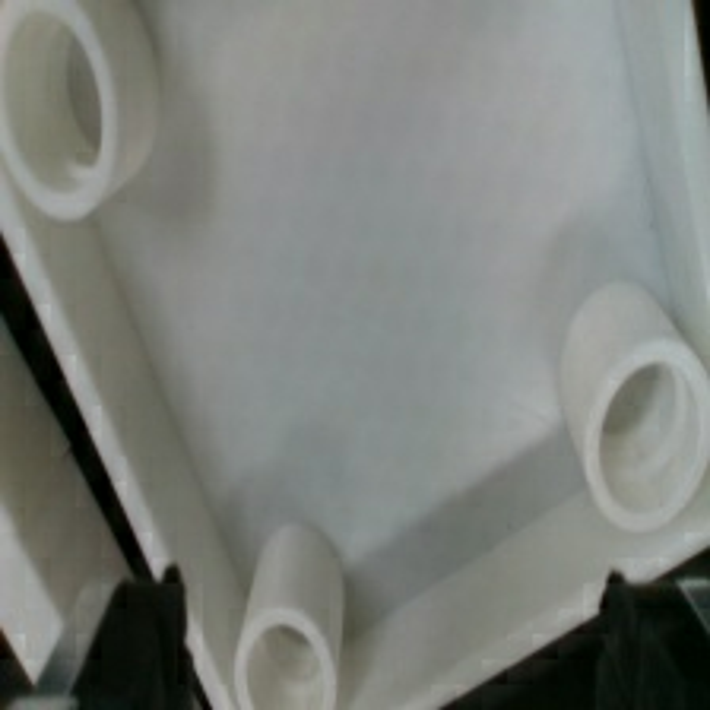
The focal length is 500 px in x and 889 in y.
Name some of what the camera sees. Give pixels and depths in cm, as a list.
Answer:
- tabletop [381,286]: 16.2 cm
- round corner socket [293,603]: 16.9 cm

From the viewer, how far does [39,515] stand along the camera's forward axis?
16.0 centimetres

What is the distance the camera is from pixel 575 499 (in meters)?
0.174

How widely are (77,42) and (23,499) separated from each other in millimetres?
81

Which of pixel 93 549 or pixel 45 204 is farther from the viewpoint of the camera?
pixel 93 549

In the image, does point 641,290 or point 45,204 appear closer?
point 45,204

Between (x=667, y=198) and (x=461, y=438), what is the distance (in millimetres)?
73

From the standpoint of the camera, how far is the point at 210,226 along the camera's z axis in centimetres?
16.0

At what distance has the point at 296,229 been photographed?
159mm

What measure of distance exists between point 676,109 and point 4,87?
16.8 cm

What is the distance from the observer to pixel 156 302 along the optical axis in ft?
0.546

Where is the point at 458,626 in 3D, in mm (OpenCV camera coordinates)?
(35, 55, 177)

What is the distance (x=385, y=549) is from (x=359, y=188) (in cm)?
7.6

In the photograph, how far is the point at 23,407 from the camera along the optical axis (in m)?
0.164

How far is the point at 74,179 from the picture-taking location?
0.457 ft

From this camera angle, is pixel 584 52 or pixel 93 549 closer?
pixel 584 52

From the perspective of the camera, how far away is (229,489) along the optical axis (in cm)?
18.2

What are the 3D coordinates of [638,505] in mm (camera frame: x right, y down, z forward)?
(81, 26, 147)
